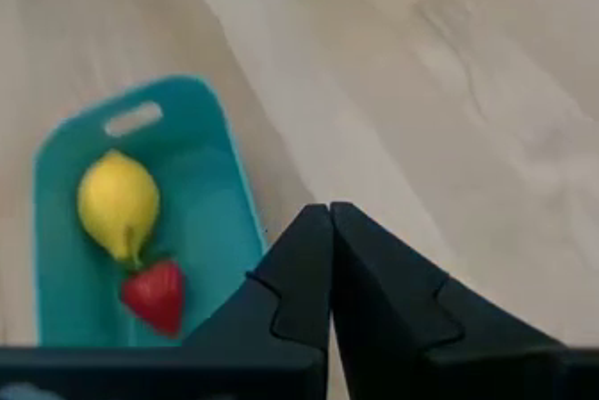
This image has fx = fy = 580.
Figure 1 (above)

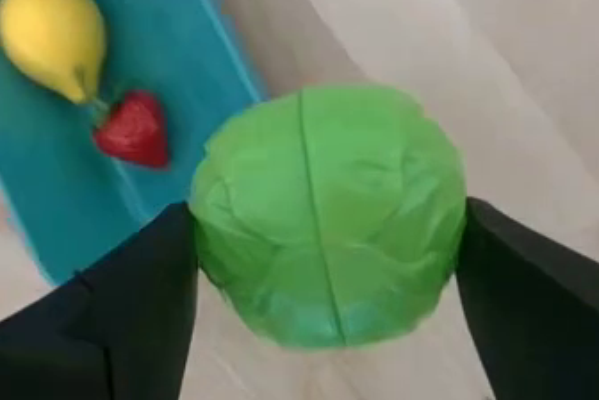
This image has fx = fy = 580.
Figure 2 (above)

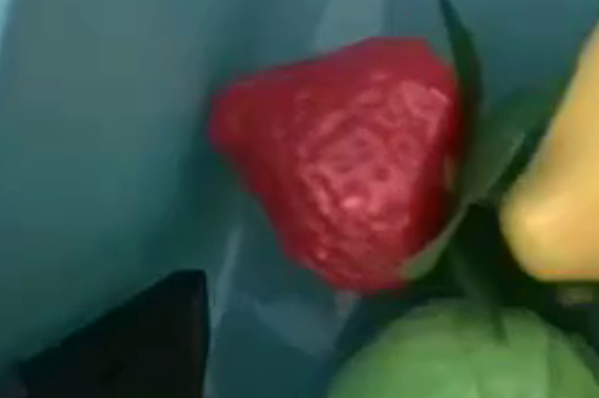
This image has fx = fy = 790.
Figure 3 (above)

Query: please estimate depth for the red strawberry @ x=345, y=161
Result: ~0.091 meters
